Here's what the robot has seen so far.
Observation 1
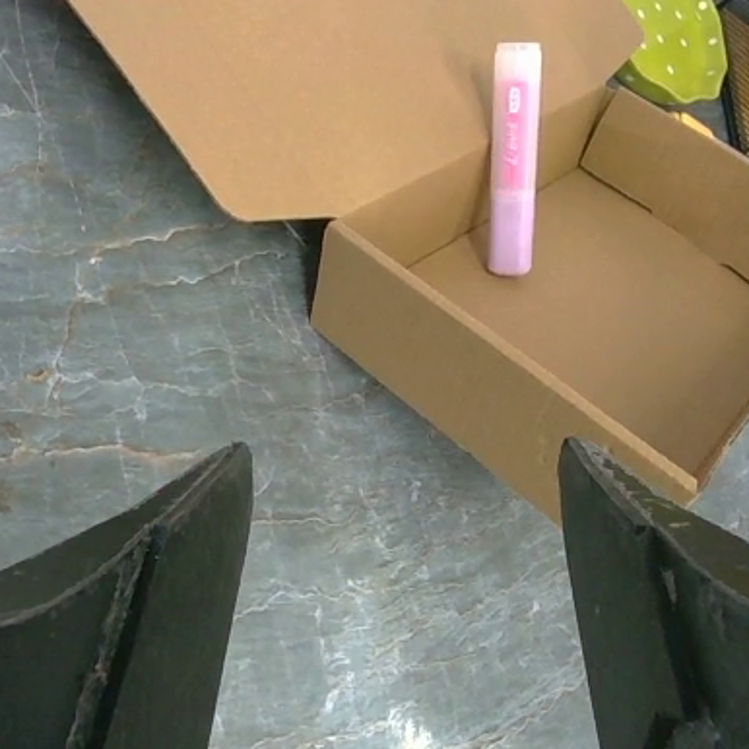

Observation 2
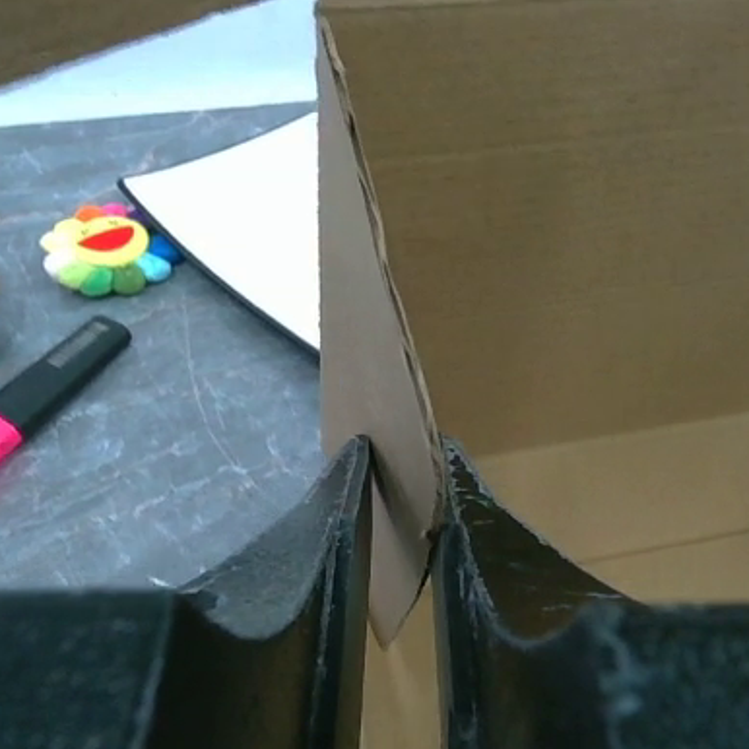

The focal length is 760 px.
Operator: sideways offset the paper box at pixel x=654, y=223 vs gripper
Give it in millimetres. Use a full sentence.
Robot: The lateral move that lines the hand up with the paper box at pixel x=654, y=223 is 62 millimetres right.
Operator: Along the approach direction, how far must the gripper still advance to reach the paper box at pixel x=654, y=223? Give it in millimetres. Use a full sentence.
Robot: The approach depth from the fingertips to the paper box at pixel x=654, y=223 is about 65 millimetres.
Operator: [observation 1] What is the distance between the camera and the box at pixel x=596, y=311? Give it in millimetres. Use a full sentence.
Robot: The camera is separated from the box at pixel x=596, y=311 by 424 millimetres.
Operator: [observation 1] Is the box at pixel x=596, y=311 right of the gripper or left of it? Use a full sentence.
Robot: Aligning the TCP with the box at pixel x=596, y=311 requires a shift to the right.
